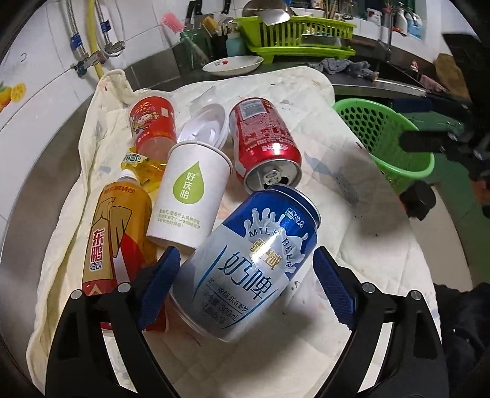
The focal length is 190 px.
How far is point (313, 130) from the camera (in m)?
0.254
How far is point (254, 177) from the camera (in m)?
0.164
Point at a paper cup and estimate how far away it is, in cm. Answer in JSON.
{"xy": [198, 170], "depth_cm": 14.5}
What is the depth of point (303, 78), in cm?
36.4
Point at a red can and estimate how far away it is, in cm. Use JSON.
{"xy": [268, 156], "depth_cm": 14.9}
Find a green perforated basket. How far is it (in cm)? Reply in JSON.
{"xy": [376, 125], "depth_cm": 40.7}
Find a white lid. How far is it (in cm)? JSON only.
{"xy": [208, 127], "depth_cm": 24.5}
